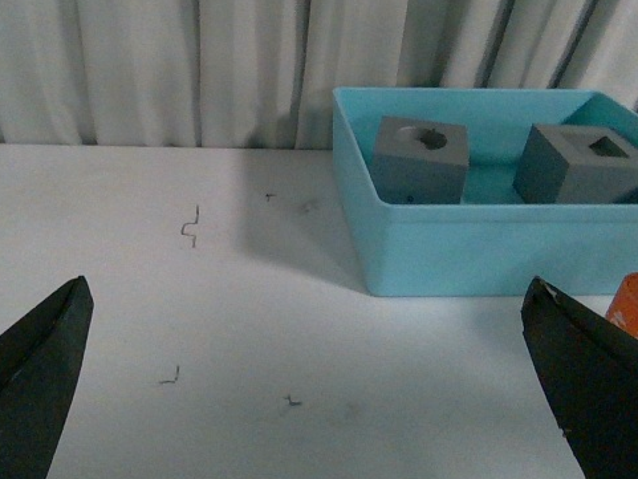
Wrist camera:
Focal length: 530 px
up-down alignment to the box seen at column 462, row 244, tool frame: 7.5 inches down
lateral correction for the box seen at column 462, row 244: right
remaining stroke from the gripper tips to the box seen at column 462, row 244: 10.2 inches
